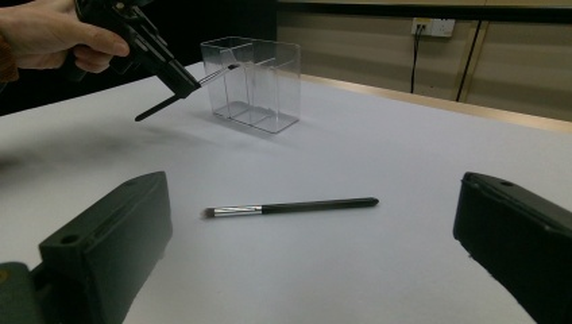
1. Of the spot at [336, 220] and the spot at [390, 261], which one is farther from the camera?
the spot at [336, 220]
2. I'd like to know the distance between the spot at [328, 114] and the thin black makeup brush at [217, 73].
0.163 m
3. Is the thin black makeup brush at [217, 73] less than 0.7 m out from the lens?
yes
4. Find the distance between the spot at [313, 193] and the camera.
0.273 m
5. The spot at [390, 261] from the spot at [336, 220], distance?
0.053 m
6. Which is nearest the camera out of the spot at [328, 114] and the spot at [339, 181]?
the spot at [339, 181]
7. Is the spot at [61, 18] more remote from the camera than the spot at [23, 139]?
no
